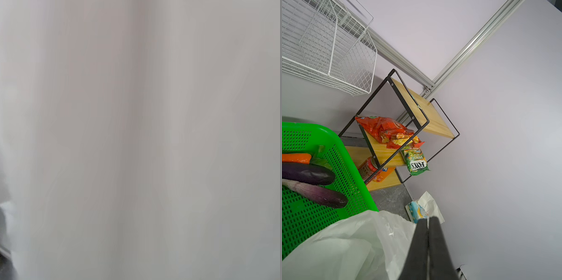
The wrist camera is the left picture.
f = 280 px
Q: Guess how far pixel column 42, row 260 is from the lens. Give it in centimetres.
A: 11.4
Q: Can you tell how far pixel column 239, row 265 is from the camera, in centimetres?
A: 18.5
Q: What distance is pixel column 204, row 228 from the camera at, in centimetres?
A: 16.7
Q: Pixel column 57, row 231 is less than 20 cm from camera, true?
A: yes
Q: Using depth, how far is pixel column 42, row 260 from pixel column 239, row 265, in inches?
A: 4.8
